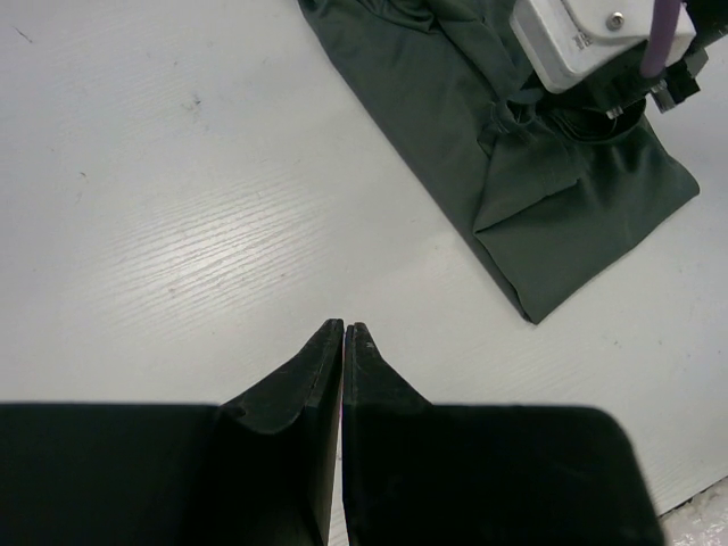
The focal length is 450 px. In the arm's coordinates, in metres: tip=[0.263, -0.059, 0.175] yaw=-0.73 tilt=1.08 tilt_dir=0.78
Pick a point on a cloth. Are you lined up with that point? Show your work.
Cloth: pixel (552, 192)
Spot straight below the gripper: (326, 349)
Gap right in the image ~ 0.168 m
Gap up in the image ~ 0.117 m
Image right, in the arm's axes = (cos(yaw), sin(yaw)) = (cos(-0.73), sin(-0.73)) = (0.745, -0.667)
Image up, in the arm's axes = (-sin(yaw), cos(yaw)) = (0.667, 0.745)
Move = gap right * image right + gap up * image up = 0.168 * (0.745, -0.667) + 0.117 * (0.667, 0.745) = (0.203, -0.025) m
New position = tip + move = (0.263, -0.059) + (0.203, -0.025) = (0.466, -0.084) m
Distance to move = sqrt(0.203**2 + (-0.025)**2) = 0.205 m
Lined up (within 0.02 m)? 0.205 >= 0.02, so no
